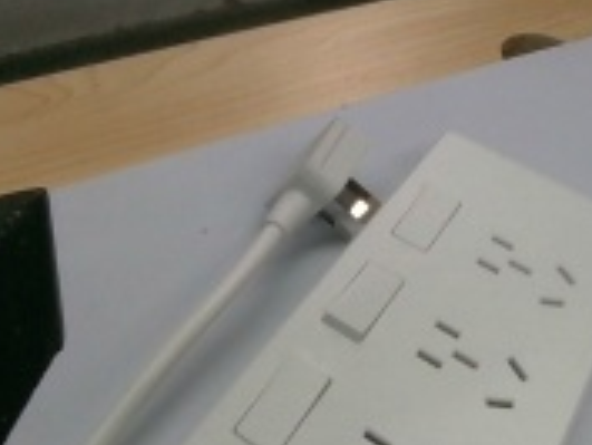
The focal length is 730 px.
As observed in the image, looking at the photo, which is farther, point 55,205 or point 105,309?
point 55,205

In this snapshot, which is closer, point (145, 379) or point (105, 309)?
point (145, 379)

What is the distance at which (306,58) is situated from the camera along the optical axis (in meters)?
0.388

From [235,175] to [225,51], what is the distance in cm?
11.6

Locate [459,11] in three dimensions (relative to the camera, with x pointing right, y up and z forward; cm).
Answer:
(10.0, 12.9, 43.5)

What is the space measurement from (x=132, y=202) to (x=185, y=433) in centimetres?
9.8

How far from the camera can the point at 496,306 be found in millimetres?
233

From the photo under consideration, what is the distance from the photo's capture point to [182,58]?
1.241ft

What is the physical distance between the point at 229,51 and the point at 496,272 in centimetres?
20.8

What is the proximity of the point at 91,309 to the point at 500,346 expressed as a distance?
13.4cm

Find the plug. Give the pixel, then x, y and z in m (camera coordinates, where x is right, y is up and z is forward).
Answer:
(336, 182), at (0.014, 0.014, 0.254)

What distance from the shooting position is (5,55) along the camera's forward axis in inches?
52.93

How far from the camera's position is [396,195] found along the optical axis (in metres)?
0.261

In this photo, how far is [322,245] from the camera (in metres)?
0.276

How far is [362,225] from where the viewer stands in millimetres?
268

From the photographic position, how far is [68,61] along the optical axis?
1348 millimetres

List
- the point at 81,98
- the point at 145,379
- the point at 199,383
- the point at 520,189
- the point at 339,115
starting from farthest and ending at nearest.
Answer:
the point at 81,98, the point at 339,115, the point at 520,189, the point at 199,383, the point at 145,379

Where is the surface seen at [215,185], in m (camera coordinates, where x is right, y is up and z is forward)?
(-0.032, 0.015, 0.291)
